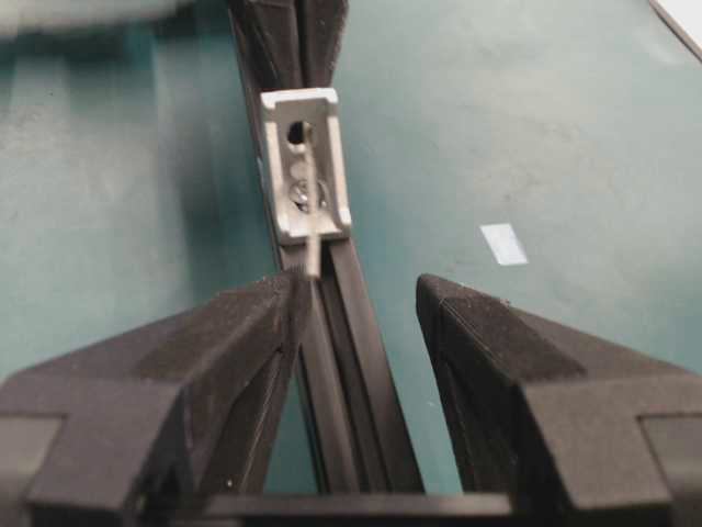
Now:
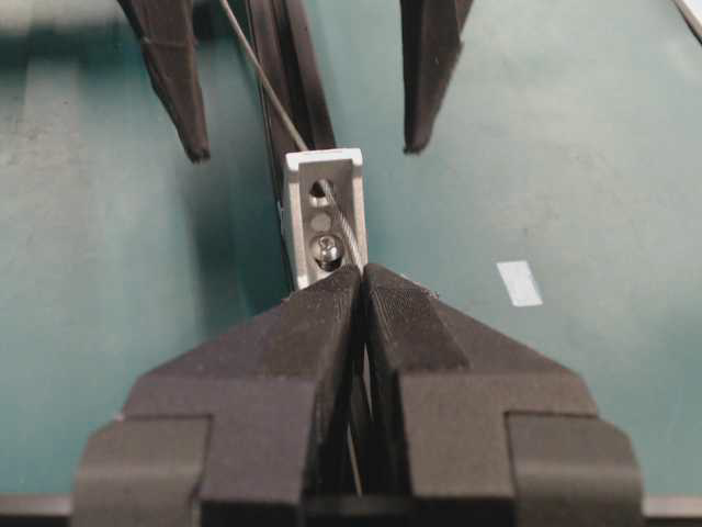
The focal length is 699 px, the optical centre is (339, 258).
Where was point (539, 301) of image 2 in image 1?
[524, 260]
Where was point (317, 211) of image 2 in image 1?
[296, 158]
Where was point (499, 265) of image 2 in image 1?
[483, 228]
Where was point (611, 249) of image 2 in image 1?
[593, 211]
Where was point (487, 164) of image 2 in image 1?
[467, 139]
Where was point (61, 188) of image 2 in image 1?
[47, 169]
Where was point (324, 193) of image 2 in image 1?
[302, 139]
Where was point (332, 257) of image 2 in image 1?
[312, 201]
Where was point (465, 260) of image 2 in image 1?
[449, 225]
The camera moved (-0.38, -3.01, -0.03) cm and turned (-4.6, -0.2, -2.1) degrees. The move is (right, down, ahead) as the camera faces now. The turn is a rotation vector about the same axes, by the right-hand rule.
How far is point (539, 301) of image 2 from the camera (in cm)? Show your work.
In image 1: (524, 260)
Lens distortion: small
With the camera's turn undone = (524, 260) rotated by (4.6, 0.2, 2.1) degrees = (528, 211)
Parallax in y = 211 - 301 = -90 px
Pixels from centre = 211 - 258 = -47 px
Depth = (focal length · move down - pixels from centre · move ahead) / parallax = (699 · (-3.01) - (-47) · (-0.03)) / (-90) = (-2103.99 - 1.41) / (-90) = -2105.4 / (-90) = 23.4 cm
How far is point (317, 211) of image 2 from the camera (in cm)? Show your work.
In image 1: (296, 158)
Lens distortion: small
With the camera's turn undone = (296, 158) rotated by (4.6, 0.2, 2.1) degrees = (303, 98)
Parallax in y = 98 - 211 = -113 px
Pixels from centre = 98 - 258 = -160 px
Depth = (focal length · move down - pixels from centre · move ahead) / parallax = (699 · (-3.01) - (-160) · (-0.03)) / (-113) = (-2103.99 - 4.8) / (-113) = -2108.79 / (-113) = 18.7 cm
